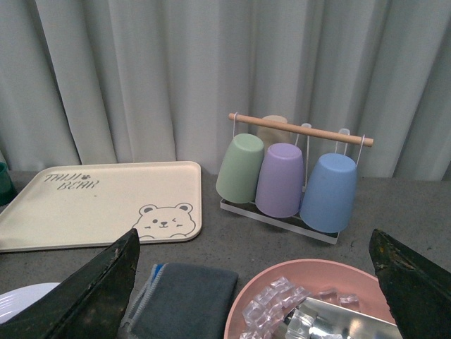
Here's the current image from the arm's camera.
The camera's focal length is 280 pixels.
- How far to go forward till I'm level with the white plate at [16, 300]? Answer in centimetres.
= 15.3
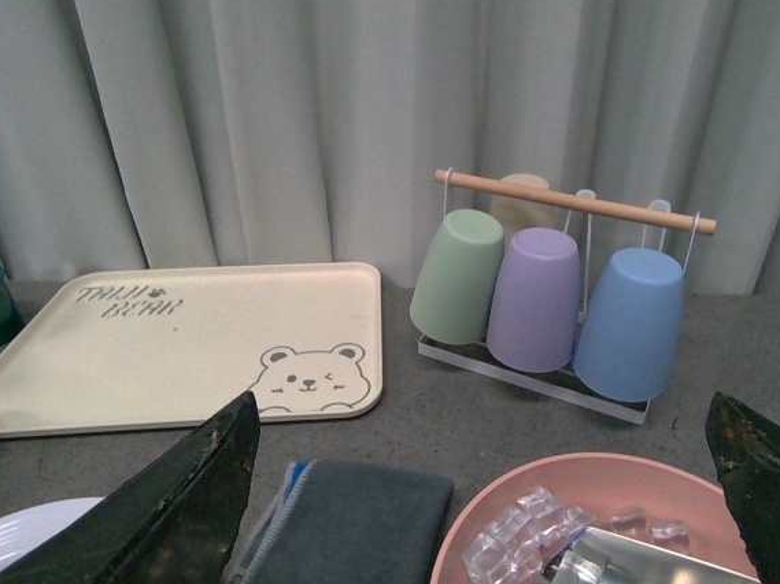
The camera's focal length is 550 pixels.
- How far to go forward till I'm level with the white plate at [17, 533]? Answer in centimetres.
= 15.2
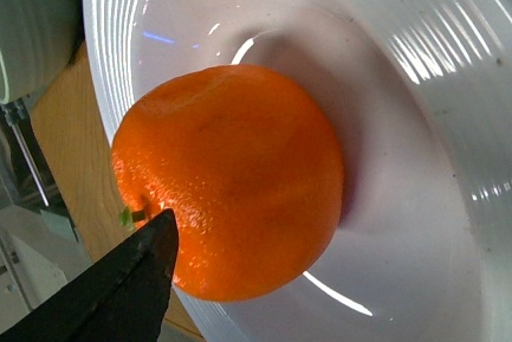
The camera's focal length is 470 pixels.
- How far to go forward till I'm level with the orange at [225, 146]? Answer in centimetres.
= 2.7
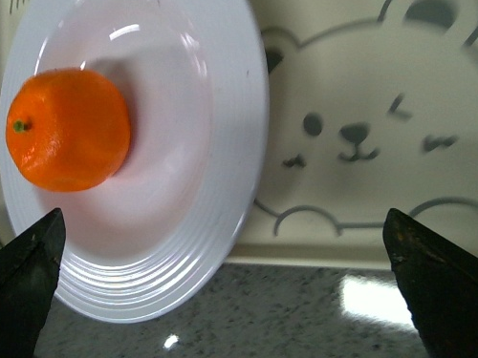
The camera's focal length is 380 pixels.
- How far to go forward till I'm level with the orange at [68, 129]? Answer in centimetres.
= 9.7
